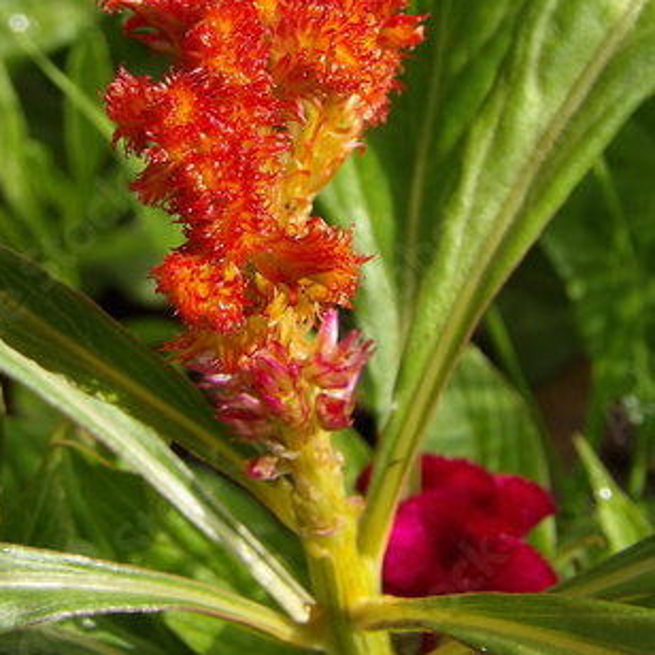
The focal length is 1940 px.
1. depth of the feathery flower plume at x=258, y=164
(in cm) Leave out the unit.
22.1
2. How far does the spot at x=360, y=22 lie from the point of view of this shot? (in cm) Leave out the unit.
23.0
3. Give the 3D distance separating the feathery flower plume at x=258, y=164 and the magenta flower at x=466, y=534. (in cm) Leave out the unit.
7.6
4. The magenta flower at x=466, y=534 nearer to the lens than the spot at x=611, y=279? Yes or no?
yes
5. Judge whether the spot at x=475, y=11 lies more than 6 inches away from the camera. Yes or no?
yes
